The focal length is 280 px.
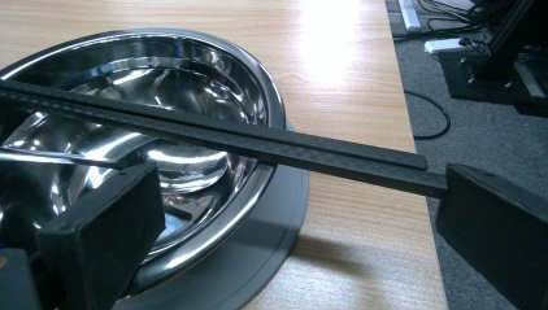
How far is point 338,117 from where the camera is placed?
18.2 centimetres

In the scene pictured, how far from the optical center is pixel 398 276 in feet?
0.402

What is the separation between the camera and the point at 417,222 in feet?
0.452

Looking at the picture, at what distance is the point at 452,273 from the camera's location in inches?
29.03

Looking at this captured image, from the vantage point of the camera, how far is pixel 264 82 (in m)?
0.124

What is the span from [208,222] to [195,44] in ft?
0.332

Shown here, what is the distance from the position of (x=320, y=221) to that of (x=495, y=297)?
83.9cm

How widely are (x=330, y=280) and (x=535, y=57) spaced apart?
168.9 cm

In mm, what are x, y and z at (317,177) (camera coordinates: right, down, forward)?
(24, 12, 154)

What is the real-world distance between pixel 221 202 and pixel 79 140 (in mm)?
82

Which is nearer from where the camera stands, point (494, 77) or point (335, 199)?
point (335, 199)

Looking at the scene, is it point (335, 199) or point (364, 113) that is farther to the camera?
point (364, 113)

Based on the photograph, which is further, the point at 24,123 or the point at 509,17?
the point at 509,17

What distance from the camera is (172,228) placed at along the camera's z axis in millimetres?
128

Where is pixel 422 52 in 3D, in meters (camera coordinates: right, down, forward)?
(0.696, -0.480, 1.315)

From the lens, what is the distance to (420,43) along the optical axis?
136.4cm

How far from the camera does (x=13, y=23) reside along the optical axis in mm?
252
